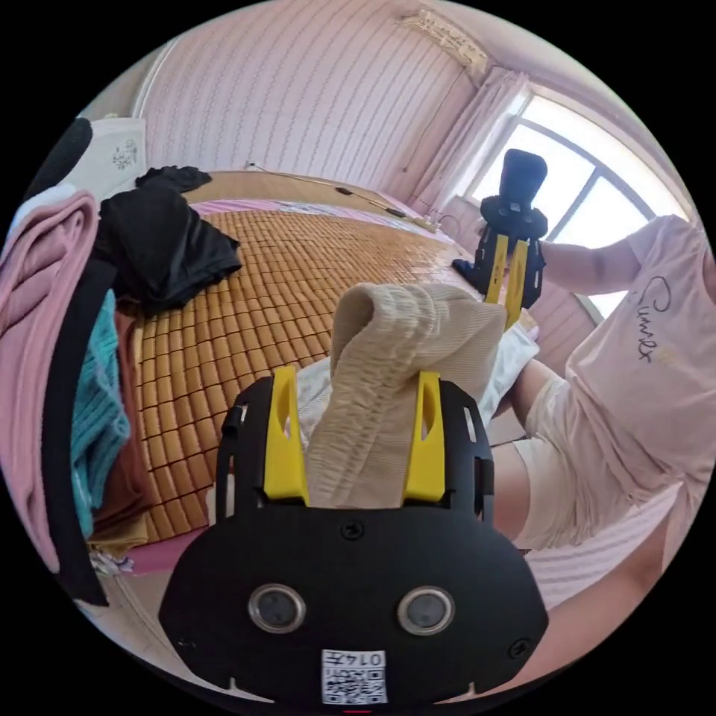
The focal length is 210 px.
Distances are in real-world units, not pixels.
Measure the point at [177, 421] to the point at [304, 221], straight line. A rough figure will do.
I'd say 861 millimetres.
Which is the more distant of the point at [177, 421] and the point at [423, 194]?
Probably the point at [423, 194].
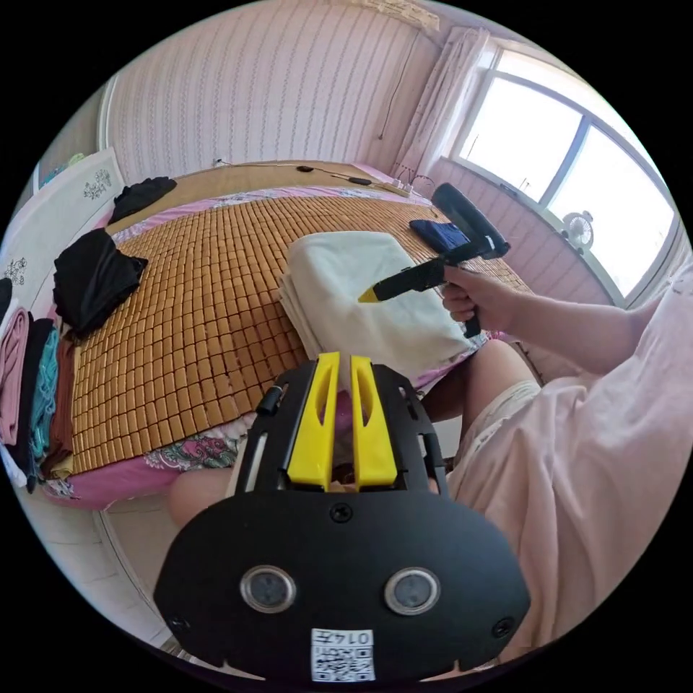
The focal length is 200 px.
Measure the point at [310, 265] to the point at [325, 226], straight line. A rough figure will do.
I'd say 491 millimetres.
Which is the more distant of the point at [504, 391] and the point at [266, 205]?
Probably the point at [266, 205].
